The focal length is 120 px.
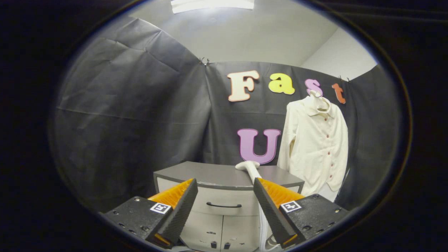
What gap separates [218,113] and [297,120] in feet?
1.86

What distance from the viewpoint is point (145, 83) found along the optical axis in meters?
0.41

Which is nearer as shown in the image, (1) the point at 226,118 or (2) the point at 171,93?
(2) the point at 171,93

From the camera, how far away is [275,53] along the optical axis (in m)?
1.88

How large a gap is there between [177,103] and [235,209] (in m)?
0.66

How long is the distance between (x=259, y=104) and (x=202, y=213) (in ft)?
2.78

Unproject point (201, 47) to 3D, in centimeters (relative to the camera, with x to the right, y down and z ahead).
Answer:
(-45.5, -178.5, 179.7)

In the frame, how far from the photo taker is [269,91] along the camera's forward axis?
858 millimetres

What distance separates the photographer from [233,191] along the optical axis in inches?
11.32

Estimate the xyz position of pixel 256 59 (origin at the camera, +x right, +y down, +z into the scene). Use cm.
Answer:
(68.8, -167.2, 206.6)

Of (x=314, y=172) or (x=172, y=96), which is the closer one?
(x=314, y=172)

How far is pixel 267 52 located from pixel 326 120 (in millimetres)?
2312

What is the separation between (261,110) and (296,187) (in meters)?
0.68

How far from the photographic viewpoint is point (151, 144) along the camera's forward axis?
1.535 ft

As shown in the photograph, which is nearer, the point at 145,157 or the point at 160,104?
the point at 145,157

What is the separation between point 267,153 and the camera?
77.6cm

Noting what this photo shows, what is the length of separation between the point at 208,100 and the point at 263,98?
0.43 m

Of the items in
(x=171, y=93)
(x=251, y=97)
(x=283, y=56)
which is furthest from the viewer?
(x=283, y=56)

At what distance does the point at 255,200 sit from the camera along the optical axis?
0.27 m

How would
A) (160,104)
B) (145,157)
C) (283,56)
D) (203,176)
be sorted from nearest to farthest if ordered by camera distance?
(203,176)
(145,157)
(160,104)
(283,56)

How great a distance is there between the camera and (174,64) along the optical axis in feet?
1.94

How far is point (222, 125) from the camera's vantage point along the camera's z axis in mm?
870

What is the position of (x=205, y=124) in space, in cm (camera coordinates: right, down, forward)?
(-12.4, -1.0, 79.1)
